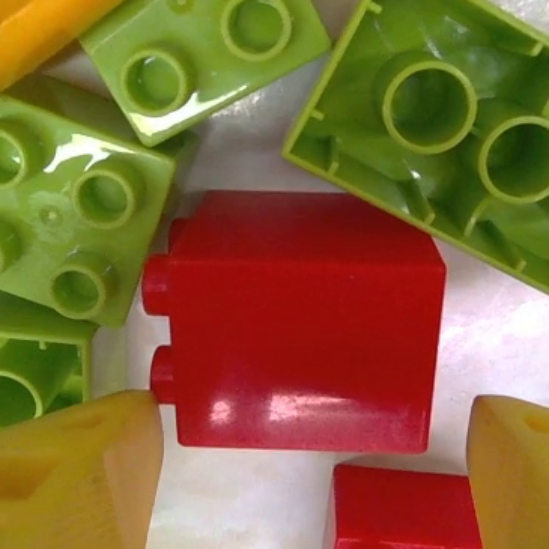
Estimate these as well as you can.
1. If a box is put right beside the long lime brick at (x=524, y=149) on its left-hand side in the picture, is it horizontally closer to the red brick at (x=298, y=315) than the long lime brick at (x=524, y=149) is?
yes
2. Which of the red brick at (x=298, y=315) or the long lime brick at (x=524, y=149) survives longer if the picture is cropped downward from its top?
the red brick
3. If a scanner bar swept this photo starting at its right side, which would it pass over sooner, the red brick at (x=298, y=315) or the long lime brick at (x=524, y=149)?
the long lime brick
